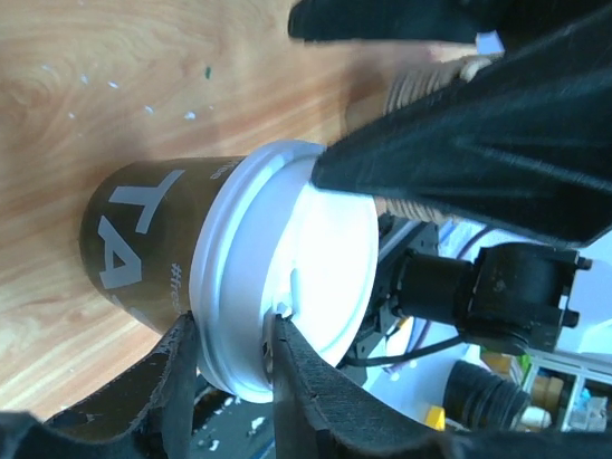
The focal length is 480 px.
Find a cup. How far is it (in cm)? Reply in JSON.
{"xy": [216, 238], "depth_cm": 13.6}
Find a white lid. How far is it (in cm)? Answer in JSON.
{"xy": [292, 255], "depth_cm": 14.2}
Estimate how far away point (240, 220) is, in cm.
13.7
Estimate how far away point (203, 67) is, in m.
0.244
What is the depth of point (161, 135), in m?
0.230
